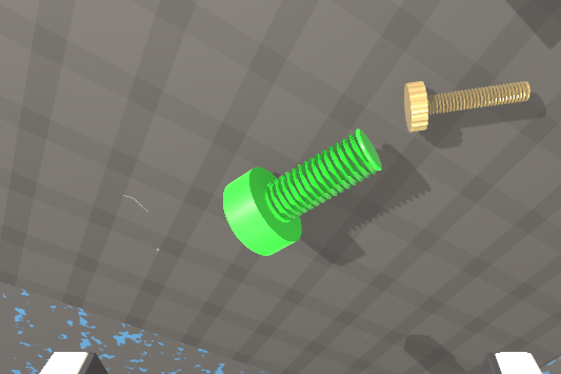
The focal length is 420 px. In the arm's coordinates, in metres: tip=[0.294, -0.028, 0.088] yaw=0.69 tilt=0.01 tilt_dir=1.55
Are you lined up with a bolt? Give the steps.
Bolt: pixel (294, 193)
Where the gripper would land: (302, 193)
Offset right in the image ≈ -0.004 m
Offset up in the image ≈ 0.000 m
Image right, in the arm's axes = (cos(yaw), sin(yaw)) = (cos(0.69), sin(0.69)) = (0.771, 0.637)
Image up, in the arm's axes = (-sin(yaw), cos(yaw)) = (-0.637, 0.771)
Move = offset right × image right + offset up × image up = -0.004 × (0.771, 0.637) + 0.000 × (-0.637, 0.771) = (-0.003, -0.003) m
New position = tip + move = (0.294, -0.028) + (-0.003, -0.003) = (0.291, -0.031) m
Length of the move = √((-0.003)² + (-0.003)²) = 0.004 m
Lined up (within 0.02 m)? 0.004 < 0.02, so yes
